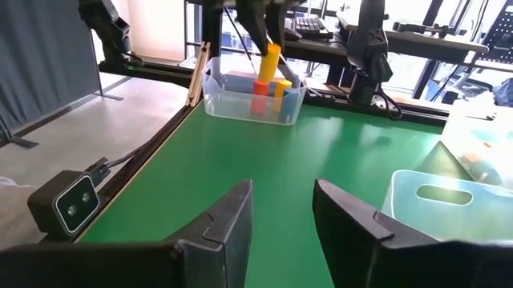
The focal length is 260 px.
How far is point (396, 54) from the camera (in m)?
0.89
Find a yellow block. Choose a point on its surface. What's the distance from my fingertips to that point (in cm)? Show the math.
Where the fingertips would meet: at (287, 189), depth ~ 10.9 cm
Yellow block: at (271, 59), depth ~ 43.8 cm
Forward = object depth - fingertip depth = 43.8 - 10.9 = 32.9 cm
Right of the fingertips ~ 0.5 cm
Down from the fingertips ~ -16.1 cm
Straight-line distance = sqrt(forward**2 + right**2 + down**2) = sqrt(32.9**2 + 0.5**2 + (-16.1)**2) = 36.6 cm
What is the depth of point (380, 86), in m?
0.62
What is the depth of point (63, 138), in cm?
176.9
